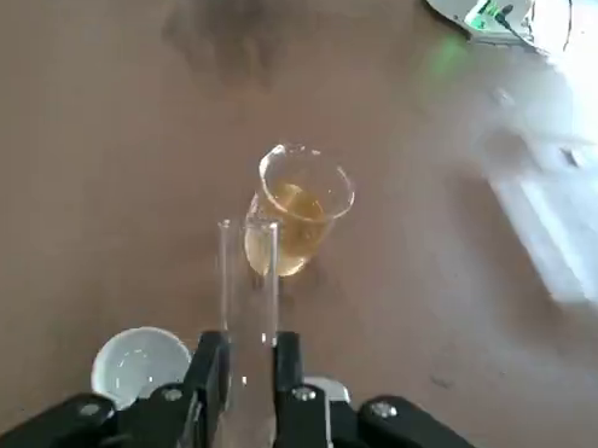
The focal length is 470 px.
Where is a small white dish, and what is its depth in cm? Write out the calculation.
Location: (145, 358)
Edges: (92, 385), (181, 341)
Size in pixels = sqrt((181 - 92)^2 + (385 - 341)^2) = 99 px
Physical size: about 6.4 cm
Depth = focal length * physical size / size in pixels = 470 * 6.4 / 99 = 30.4 cm
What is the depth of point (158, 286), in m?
0.385
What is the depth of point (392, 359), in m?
0.408
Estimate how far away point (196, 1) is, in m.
0.646
